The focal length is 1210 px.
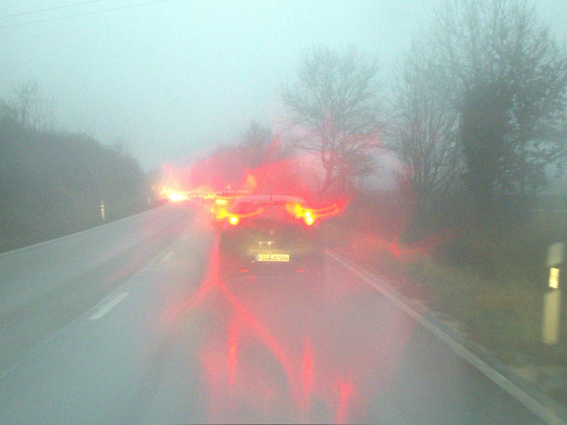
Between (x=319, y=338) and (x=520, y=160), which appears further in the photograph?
(x=520, y=160)

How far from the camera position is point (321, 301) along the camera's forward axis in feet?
58.2

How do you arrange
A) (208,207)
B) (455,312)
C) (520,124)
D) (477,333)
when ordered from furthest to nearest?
1. (208,207)
2. (520,124)
3. (455,312)
4. (477,333)

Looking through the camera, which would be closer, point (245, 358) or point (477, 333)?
point (477, 333)

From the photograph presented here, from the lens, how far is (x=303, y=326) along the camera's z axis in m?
17.7

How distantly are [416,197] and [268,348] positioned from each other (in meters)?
31.2

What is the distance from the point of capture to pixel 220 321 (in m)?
17.6

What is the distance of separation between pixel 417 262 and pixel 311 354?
699 centimetres

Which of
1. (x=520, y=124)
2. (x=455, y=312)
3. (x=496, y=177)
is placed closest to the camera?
(x=455, y=312)

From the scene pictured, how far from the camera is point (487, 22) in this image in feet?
123

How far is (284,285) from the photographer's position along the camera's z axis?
58.1 ft

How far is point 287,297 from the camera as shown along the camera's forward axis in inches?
697

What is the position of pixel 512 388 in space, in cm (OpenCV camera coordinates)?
(182, 139, 967)

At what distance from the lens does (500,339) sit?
12118mm

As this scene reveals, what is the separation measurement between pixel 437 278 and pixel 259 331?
13.5ft

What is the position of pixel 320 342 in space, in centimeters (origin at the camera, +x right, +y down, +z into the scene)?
(54, 189, 1777)

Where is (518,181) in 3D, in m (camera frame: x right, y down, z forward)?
(6.67, -0.89, 34.52)

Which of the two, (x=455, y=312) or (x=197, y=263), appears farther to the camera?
(x=197, y=263)

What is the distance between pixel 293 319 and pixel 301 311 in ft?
0.69

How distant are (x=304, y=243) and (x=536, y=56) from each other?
58.9ft

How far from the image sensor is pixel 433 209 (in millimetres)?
43113

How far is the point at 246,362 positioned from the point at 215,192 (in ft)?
93.8

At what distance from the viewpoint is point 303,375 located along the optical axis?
58.1 ft
